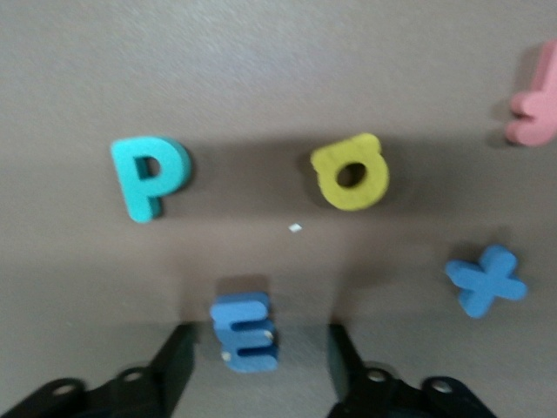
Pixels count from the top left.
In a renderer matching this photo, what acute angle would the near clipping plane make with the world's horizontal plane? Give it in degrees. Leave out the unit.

19

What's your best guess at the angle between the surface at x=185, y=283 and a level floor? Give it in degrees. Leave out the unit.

0

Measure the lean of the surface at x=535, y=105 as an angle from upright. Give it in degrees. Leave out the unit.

87

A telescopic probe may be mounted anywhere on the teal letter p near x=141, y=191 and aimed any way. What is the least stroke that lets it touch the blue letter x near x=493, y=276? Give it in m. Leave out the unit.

0.105

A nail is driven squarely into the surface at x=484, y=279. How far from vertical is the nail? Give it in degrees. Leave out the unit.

2

